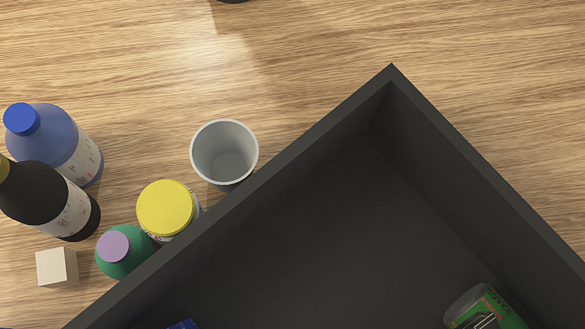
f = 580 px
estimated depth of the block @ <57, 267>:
62.3 cm
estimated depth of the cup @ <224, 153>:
70.5 cm
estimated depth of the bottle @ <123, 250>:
54.1 cm
